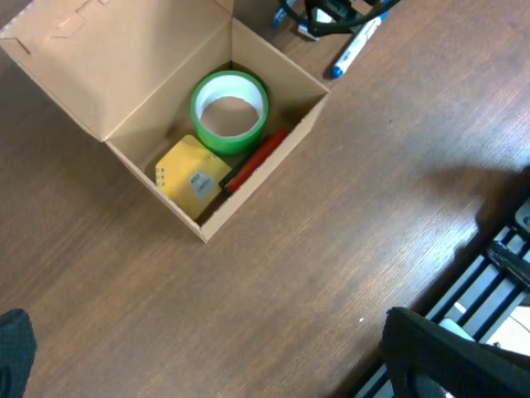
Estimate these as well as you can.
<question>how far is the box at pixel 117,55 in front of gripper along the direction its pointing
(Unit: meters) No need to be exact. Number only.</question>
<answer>0.33</answer>
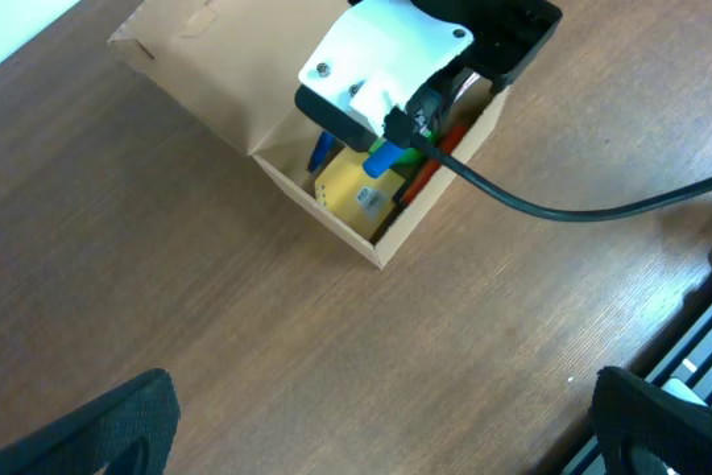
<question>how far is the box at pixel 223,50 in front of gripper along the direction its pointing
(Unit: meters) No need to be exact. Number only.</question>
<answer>0.34</answer>
